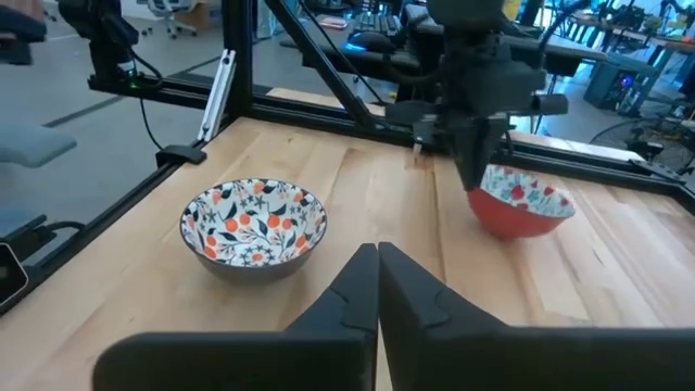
**In this picture, how far from the camera is the spot at pixel (250, 147)? (Unit: m) Roughly is fine.**
0.52 m, roughly.

**is the spot at pixel (352, 121) further away than 0.4 m from cam
True or false?**
true

**Report the point-to-point distance between the spot at pixel (61, 49) and the spot at pixel (250, 147). (Unit: m) Roughly is fine.**
I'd say 4.05 m.

**For this image, determine the depth of the spot at pixel (54, 235). (Unit: m) Roughly is fine.**
0.30 m.

**What's the range from the camera to the spot at pixel (498, 192)? (Unit: m) Roughly is fine.**
It's about 0.44 m away.

**what depth is the spot at pixel (61, 49) at
(Unit: m) Roughly is fine.**
Roughly 3.34 m.

**distance camera the spot at pixel (680, 134)
(Unit: m) Roughly is fine.**
Its depth is about 3.21 m.

